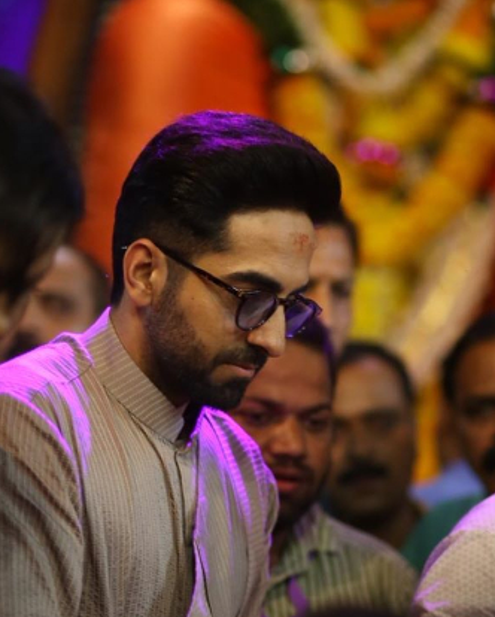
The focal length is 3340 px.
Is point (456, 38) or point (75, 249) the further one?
point (456, 38)

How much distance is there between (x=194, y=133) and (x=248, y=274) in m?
0.20

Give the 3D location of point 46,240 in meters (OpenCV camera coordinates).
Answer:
(-0.21, -0.07, 3.48)

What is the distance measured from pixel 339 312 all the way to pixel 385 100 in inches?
105

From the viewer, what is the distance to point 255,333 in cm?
374

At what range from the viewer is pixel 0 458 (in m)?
3.50

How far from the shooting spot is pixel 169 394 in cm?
380

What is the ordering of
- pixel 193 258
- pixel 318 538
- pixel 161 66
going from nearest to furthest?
pixel 193 258 → pixel 318 538 → pixel 161 66

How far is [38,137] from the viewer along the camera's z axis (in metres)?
3.46

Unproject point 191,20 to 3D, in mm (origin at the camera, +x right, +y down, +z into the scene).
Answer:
(-145, -746, 8643)

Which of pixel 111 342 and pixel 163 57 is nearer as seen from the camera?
pixel 111 342

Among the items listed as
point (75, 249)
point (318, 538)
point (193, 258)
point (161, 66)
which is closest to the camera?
point (193, 258)

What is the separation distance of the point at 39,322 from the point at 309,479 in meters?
1.19

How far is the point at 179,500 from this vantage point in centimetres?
381

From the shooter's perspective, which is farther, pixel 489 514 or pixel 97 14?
pixel 97 14

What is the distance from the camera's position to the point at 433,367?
869 cm

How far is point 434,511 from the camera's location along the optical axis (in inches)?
240

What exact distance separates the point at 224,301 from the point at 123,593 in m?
0.35

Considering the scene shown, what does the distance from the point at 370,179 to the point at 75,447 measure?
207 inches

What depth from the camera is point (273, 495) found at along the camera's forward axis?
14.1ft

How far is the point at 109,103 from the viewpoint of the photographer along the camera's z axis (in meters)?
8.66

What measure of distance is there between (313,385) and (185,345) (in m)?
1.44

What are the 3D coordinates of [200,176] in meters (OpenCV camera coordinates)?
(-0.05, -0.15, 3.77)
